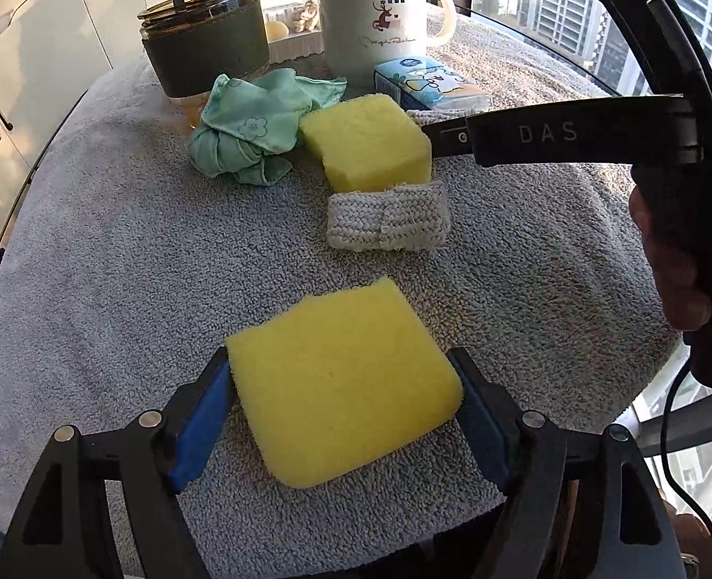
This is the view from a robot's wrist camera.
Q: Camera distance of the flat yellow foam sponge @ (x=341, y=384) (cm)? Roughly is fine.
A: 10 cm from the camera.
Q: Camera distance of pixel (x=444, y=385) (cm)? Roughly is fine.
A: 10 cm from the camera.
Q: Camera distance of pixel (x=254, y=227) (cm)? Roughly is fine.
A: 17 cm from the camera.
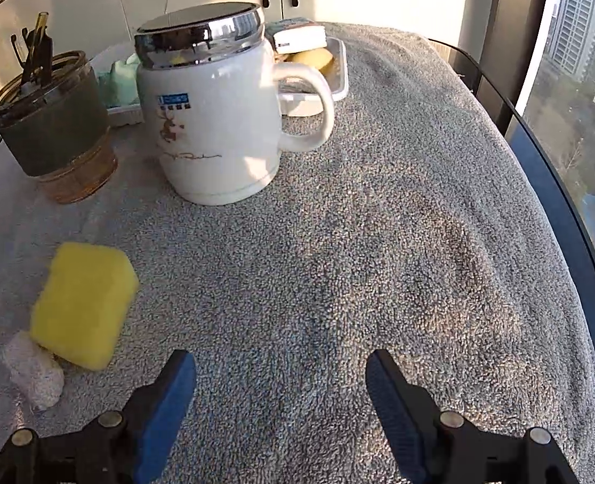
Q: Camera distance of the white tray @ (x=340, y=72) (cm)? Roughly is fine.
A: 28 cm from the camera.
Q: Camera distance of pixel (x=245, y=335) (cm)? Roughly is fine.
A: 16 cm from the camera.
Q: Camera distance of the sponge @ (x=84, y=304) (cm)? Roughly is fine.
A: 14 cm from the camera.
